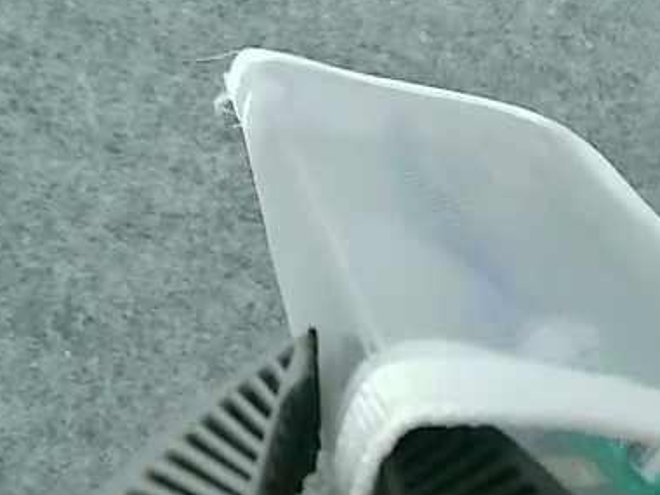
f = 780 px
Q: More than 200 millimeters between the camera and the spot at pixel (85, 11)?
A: yes
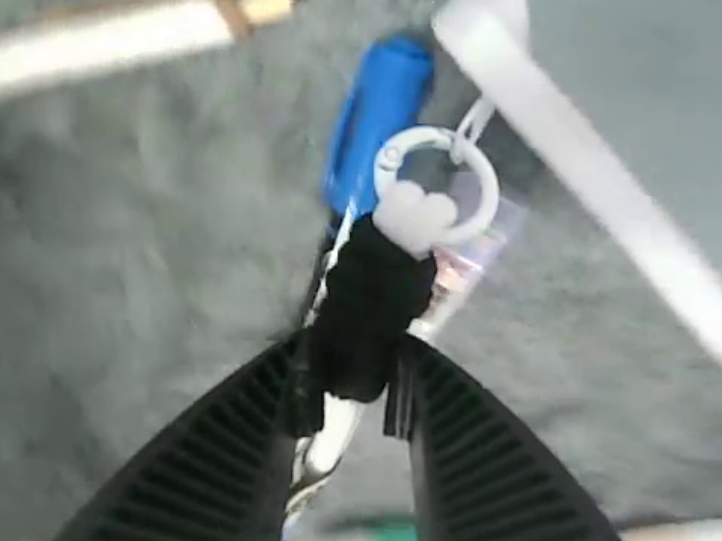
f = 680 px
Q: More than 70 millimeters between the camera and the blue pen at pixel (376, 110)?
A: yes
